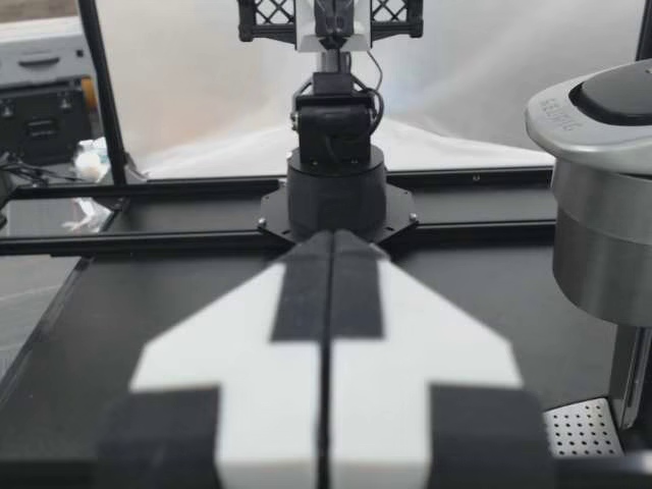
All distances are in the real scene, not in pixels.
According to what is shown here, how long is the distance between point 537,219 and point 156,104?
59.1 cm

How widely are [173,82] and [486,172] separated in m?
0.490

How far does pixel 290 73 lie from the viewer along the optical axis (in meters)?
1.007

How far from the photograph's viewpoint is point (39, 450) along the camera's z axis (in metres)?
0.517

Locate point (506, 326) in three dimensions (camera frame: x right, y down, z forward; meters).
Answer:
(0.183, 0.073, 0.647)

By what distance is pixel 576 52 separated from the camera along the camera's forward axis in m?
0.920

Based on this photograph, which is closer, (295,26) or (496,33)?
(295,26)

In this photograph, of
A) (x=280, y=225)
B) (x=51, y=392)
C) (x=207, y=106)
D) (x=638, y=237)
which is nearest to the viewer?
(x=638, y=237)

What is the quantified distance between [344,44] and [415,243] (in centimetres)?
27.7

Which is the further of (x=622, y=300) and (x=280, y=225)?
(x=280, y=225)

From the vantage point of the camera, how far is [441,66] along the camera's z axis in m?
1.019

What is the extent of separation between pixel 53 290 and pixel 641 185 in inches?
25.10

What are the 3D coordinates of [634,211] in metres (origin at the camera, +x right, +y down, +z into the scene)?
(0.136, -0.019, 0.283)

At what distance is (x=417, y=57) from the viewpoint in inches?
40.55

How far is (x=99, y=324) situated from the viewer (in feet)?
2.218

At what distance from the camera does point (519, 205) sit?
2.865ft

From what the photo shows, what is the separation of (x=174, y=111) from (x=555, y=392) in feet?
2.358

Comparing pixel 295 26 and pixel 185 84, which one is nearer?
pixel 295 26

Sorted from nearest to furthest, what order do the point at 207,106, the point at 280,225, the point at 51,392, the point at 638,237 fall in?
the point at 638,237 → the point at 51,392 → the point at 280,225 → the point at 207,106

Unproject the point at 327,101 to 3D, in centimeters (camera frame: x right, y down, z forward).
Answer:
(0.5, -16.4, 69.7)

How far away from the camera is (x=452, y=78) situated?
102.0cm

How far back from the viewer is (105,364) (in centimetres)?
61.7

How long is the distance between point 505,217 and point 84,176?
66.1 centimetres
